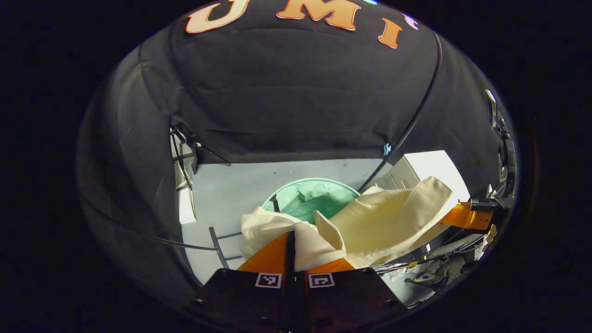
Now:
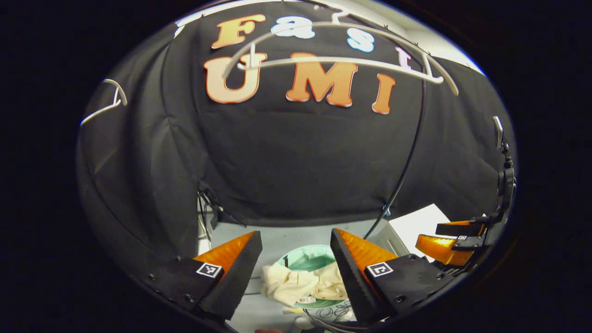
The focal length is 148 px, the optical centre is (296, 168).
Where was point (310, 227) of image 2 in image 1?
[303, 162]
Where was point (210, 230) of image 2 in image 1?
[191, 175]
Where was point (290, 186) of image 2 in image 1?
[278, 112]
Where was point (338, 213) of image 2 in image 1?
[335, 147]
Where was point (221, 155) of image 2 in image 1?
[196, 82]
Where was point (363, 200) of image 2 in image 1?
[365, 134]
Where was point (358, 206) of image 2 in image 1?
[358, 141]
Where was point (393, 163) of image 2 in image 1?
[402, 96]
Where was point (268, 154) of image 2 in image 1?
[252, 72]
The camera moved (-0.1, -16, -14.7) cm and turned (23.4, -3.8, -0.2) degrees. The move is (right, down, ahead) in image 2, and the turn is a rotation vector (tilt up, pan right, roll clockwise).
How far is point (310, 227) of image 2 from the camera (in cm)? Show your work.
Match in image 1: (303, 162)
Lens distortion: too large to triangulate
Depth by eye ≈ 114.7 cm
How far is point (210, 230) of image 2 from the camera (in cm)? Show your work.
Match in image 1: (191, 175)
Lens distortion: too large to triangulate
Depth by eye ≈ 102.3 cm
